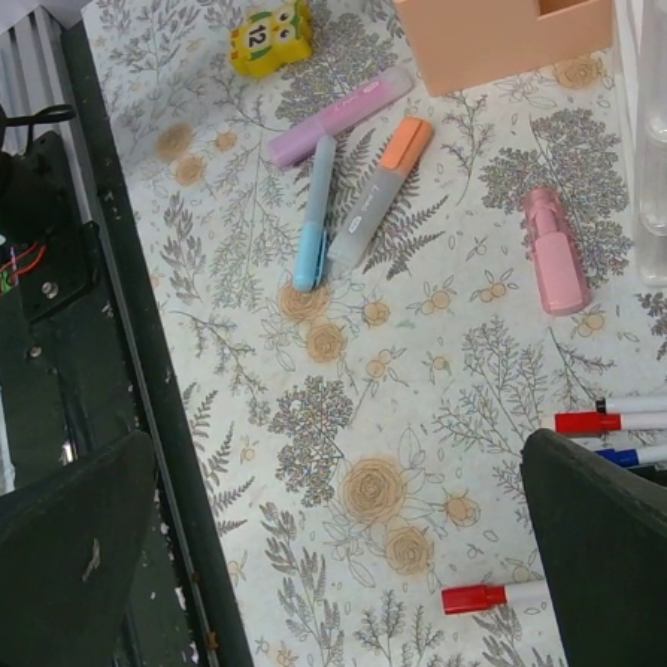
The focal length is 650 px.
Prompt: If I tell you to grab whichever is farther right in the image, which do you take, the orange highlighter @ (412, 135) or the purple highlighter @ (290, 148)?
Response: The orange highlighter

Prompt: If a robot asked for the leftmost of the pink highlighter @ (557, 267) and the orange highlighter @ (412, 135) picked the pink highlighter @ (557, 267), did it make a mistake?
Response: Yes

Prompt: Which side of the photo, top or bottom, should a crop start from so that the pink highlighter @ (557, 267) disappears before the purple highlighter @ (290, 148)?
Response: Bottom

Prompt: If a tool must reach the purple highlighter @ (290, 148) from the side not facing the pink highlighter @ (557, 267), is that right or left, from the camera's view?
Response: Left

